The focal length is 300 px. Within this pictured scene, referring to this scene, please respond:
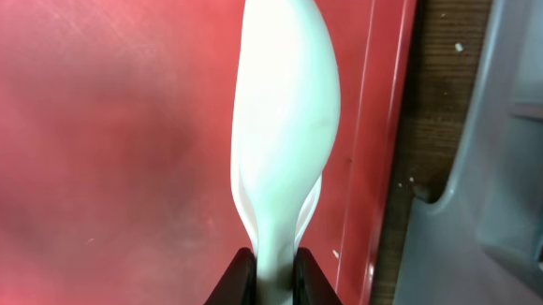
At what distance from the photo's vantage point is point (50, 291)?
20.1 centimetres

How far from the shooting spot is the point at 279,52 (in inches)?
2.98

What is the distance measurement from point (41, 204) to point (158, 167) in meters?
0.083

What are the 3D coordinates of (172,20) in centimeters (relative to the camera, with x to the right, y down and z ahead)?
(-5.2, -7.0, 15.9)

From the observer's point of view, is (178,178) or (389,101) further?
(178,178)

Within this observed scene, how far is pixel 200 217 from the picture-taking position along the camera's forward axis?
0.591 feet

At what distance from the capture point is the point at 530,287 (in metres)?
0.089

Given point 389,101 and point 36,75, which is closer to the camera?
point 389,101

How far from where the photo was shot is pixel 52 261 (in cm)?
19.7

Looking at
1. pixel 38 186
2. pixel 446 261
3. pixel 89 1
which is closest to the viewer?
pixel 446 261

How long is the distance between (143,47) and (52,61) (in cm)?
5.5

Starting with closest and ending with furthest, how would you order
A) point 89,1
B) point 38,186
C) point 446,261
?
point 446,261
point 89,1
point 38,186

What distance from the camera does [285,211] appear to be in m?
0.082

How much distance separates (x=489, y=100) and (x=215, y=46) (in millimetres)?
126

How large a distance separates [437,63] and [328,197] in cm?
8.9

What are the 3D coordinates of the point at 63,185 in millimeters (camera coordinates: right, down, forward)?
(-128, 20, 185)

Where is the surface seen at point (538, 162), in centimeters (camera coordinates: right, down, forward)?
(8.5, 0.3, 9.5)

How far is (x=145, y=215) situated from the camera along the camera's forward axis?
7.22 inches

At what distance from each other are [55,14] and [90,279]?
16.1cm

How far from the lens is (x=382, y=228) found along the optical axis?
0.172m

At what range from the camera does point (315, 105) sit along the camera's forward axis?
0.078 meters

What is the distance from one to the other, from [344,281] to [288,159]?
0.124 m

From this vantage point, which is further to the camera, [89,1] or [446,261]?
[89,1]
